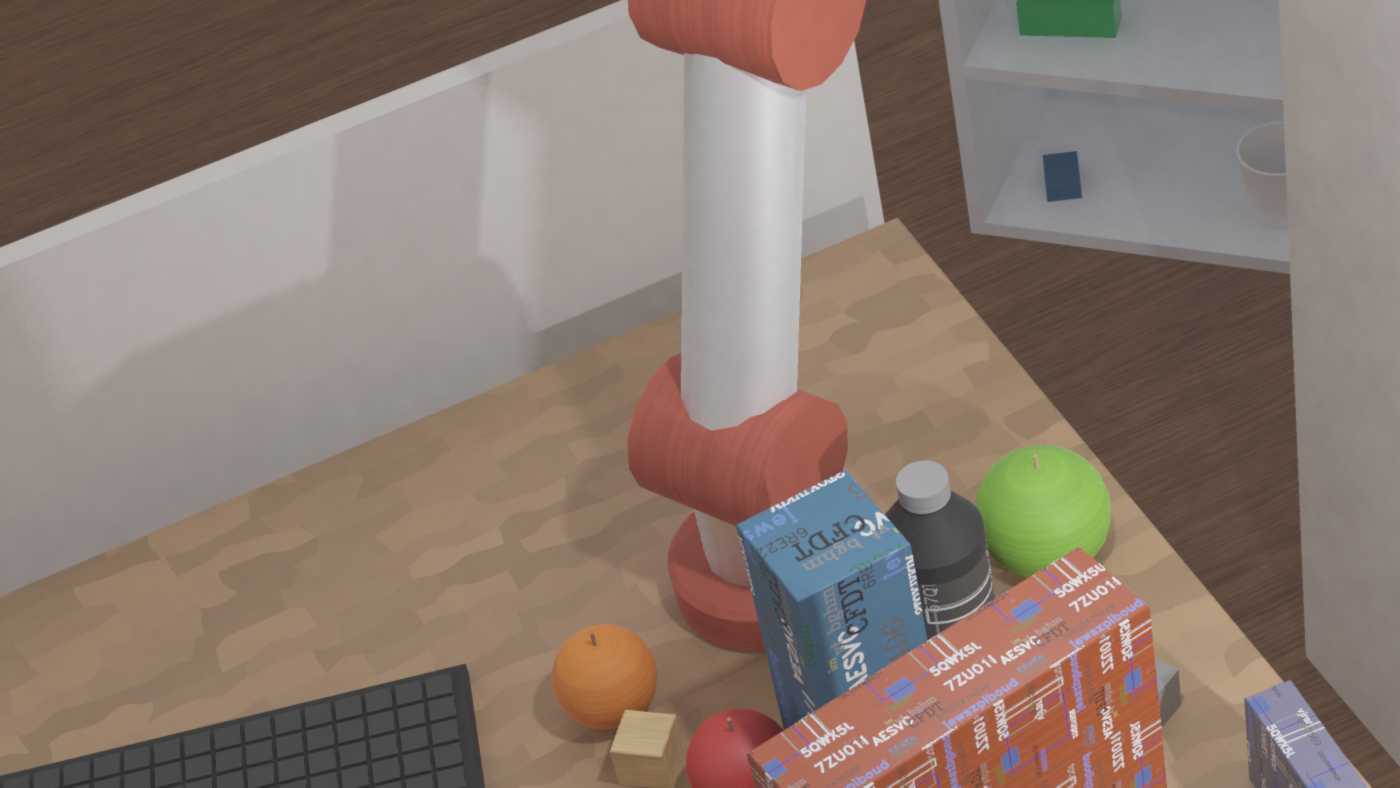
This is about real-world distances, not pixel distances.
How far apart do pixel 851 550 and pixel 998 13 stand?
1509 millimetres

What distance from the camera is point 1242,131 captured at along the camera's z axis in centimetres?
306.8

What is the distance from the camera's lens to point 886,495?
1.830m

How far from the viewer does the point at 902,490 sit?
1.636m

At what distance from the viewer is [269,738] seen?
68.83 inches

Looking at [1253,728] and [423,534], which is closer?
[1253,728]

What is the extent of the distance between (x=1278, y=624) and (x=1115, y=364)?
0.382 metres

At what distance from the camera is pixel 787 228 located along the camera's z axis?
1.612 m

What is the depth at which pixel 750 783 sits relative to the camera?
1.623 m

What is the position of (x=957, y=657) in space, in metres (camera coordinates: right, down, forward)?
(0.118, 0.121, 1.311)

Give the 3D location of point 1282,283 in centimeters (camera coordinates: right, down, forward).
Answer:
(59.2, -11.2, 291.0)

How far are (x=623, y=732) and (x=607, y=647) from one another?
0.052m

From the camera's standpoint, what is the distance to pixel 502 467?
1910 mm

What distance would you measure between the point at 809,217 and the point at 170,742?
0.616 meters

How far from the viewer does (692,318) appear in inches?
64.72

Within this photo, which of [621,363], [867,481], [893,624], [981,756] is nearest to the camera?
[981,756]

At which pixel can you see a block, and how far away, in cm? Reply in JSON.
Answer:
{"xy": [647, 749], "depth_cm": 166.8}

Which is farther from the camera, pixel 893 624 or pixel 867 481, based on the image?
pixel 867 481
